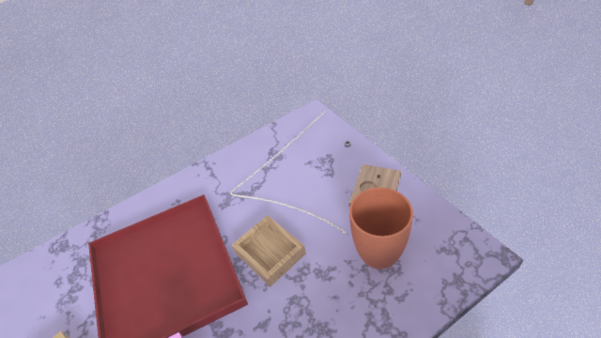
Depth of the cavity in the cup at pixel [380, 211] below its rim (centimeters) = 10.7 cm
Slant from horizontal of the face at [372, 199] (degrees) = 89 deg
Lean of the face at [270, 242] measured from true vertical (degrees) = 90 deg
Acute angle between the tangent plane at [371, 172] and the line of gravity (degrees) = 89 deg
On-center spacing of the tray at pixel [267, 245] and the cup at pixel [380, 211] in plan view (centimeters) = 18.2 cm
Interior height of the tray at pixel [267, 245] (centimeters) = 1.8 cm
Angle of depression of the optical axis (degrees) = 47 deg
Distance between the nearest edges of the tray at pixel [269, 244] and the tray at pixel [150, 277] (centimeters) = 1.1 cm
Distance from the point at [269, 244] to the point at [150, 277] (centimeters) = 20.6 cm
